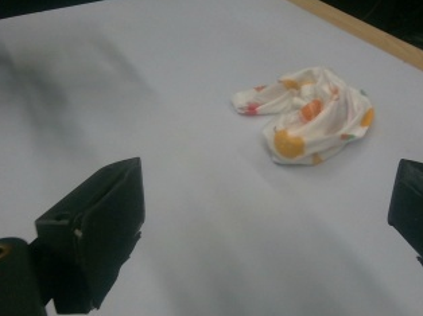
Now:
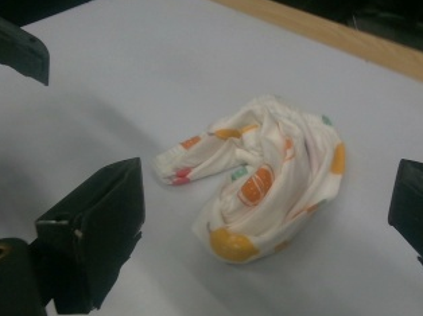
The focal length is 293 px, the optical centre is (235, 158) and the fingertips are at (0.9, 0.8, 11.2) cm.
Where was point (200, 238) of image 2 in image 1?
[266, 137]
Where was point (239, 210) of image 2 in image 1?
[296, 122]
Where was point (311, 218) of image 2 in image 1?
[340, 152]
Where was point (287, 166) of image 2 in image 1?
[333, 103]
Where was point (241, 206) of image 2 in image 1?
[299, 120]
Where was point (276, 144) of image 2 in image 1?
[327, 91]
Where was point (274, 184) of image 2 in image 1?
[322, 112]
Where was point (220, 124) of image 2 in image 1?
[287, 75]
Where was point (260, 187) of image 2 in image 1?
[313, 111]
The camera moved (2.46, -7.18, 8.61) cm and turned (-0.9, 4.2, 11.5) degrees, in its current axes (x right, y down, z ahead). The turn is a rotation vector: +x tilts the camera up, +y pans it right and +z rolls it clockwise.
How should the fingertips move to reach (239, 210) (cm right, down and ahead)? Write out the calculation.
Same point in image 1: (296, 122)
Lens distortion: small
With the camera's turn undone = (296, 122) rotated by (0.9, -4.2, -11.5) degrees = (265, 109)
Disparity in y = 109 - 210 = -101 px
Pixels from centre = 109 - 158 = -49 px
Depth = (focal length * move down - pixels from centre * move ahead) / disparity = (293 * (-7.18) - (-49) * 8.61) / (-101) = (-2103.74 - (-421.89)) / (-101) = -1681.85 / (-101) = 16.7 cm
Right of the camera = (x - centre x) * depth / focal length = (239 - 235) * 16.7 / 293 = 0.2 cm
Down from the camera = (y - centre y) * depth / focal length = (210 - 158) * 16.7 / 293 = 3.0 cm
Offset = (right, down, depth) - fingertips = (0.2, 3.0, 16.7) - (0.9, 0.8, 11.2) = (-0.7, 2.2, 5.5) cm
Between the fingers? no
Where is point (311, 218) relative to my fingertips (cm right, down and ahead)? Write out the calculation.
Same point in image 1: (340, 152)
Lens distortion: small
With the camera's turn undone = (340, 152) rotated by (0.9, -4.2, -11.5) degrees = (313, 129)
Disparity in y = 129 - 218 = -89 px
Pixels from centre = 129 - 158 = -29 px
Depth = (focal length * move down - pixels from centre * move ahead) / disparity = (293 * (-7.18) - (-29) * 8.61) / (-89) = (-2103.74 - (-249.69)) / (-89) = -1854.05 / (-89) = 20.8 cm
Right of the camera = (x - centre x) * depth / focal length = (311 - 235) * 20.8 / 293 = 5.4 cm
Down from the camera = (y - centre y) * depth / focal length = (218 - 158) * 20.8 / 293 = 4.3 cm
Offset = (right, down, depth) - fingertips = (5.4, 4.3, 20.8) - (0.9, 0.8, 11.2) = (4.5, 3.5, 9.6) cm
Between the fingers? no
